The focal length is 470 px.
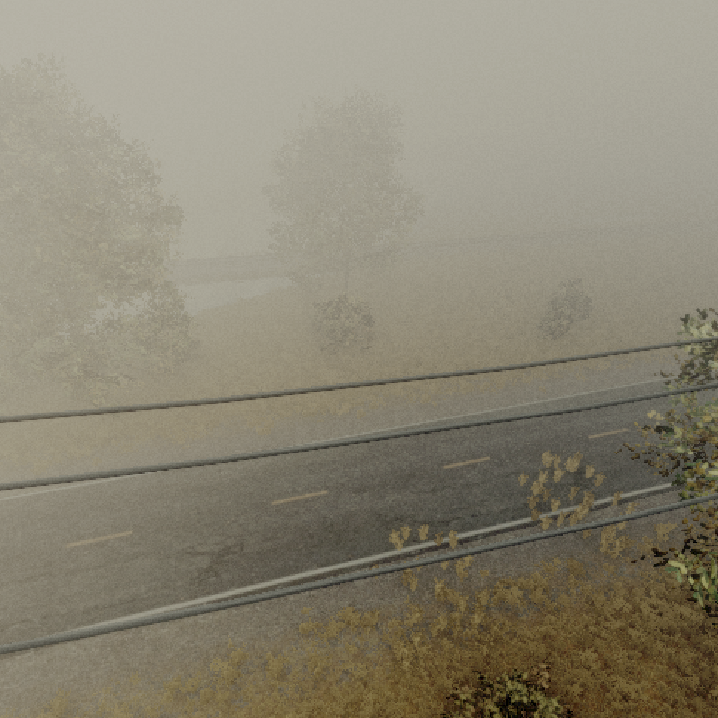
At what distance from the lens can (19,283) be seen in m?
23.2

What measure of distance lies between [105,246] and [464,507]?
710 inches

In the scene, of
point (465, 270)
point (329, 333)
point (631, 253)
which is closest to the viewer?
point (329, 333)

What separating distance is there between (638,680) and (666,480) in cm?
933

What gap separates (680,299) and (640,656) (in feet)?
111

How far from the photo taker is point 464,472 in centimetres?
1981

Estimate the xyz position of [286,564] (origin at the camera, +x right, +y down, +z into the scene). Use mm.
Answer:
(-2501, 7226, 16057)

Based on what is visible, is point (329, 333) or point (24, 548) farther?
point (329, 333)

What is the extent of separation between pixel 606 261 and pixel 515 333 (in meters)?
20.8

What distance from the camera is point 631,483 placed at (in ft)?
62.3

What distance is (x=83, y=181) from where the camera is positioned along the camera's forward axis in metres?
22.1

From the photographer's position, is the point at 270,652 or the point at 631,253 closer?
the point at 270,652

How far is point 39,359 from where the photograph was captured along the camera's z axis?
22591 millimetres

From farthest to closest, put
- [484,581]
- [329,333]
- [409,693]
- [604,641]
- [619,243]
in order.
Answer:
[619,243] → [329,333] → [484,581] → [604,641] → [409,693]

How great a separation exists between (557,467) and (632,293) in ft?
84.2

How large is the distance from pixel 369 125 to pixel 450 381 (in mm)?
18175

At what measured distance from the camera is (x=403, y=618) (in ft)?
46.8

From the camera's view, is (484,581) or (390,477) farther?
(390,477)
